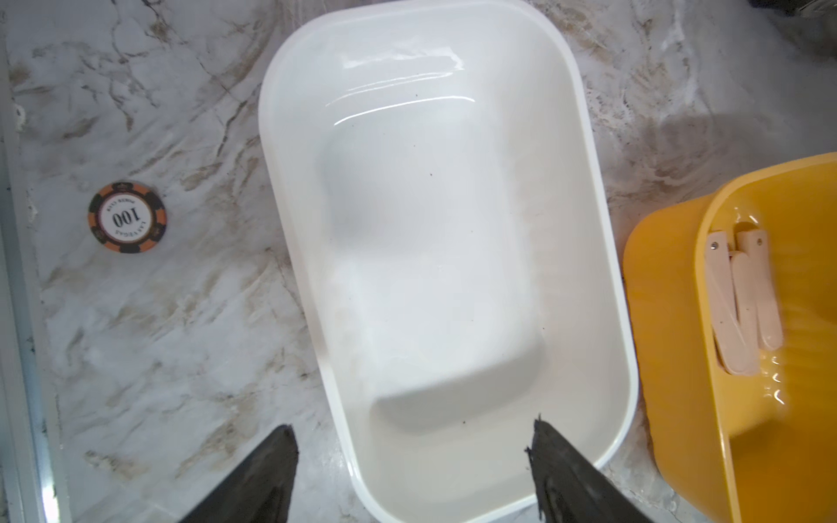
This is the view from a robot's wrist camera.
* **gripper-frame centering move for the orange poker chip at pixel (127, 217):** Left: 17.1 centimetres / up: 3.6 centimetres
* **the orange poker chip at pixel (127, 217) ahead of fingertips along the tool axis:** 10.9 centimetres
